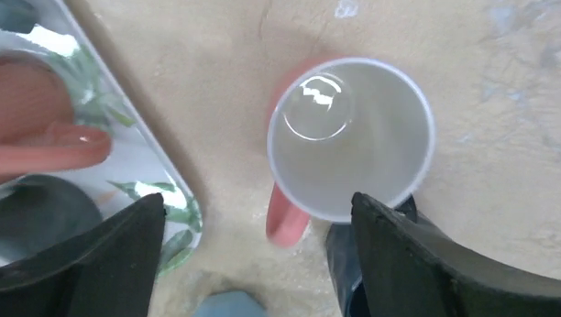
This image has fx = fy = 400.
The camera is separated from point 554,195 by 33.0 centimeters.
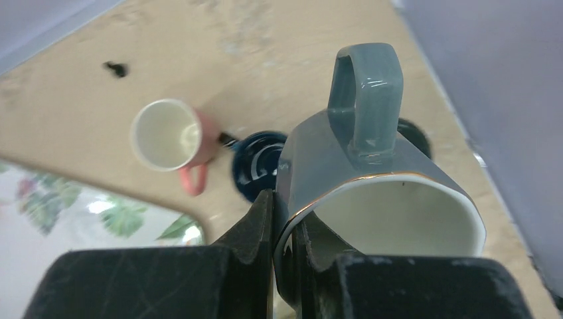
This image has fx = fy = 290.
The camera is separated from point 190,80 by 43.0 centimeters.
